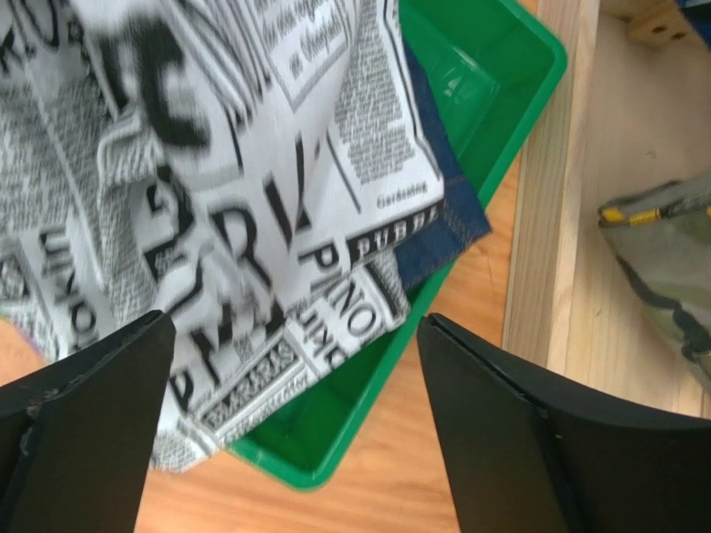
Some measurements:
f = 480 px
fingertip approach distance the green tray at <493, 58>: 30 centimetres
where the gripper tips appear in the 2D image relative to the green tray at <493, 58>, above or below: below
